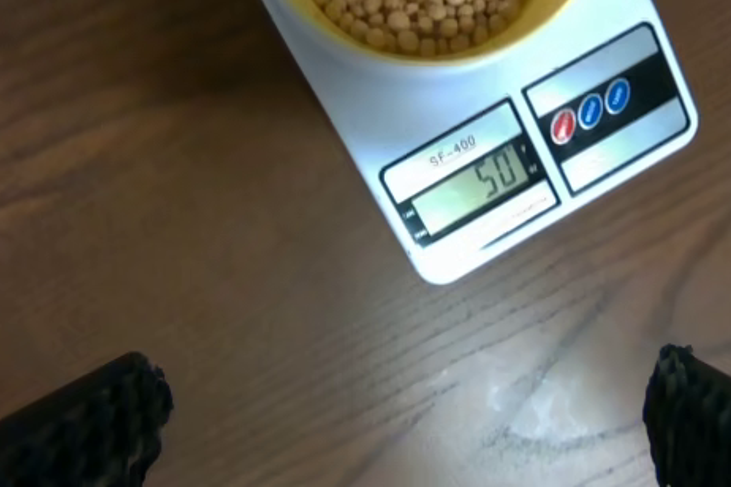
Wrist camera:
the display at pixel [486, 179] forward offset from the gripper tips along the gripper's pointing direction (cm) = 14
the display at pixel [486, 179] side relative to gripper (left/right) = right
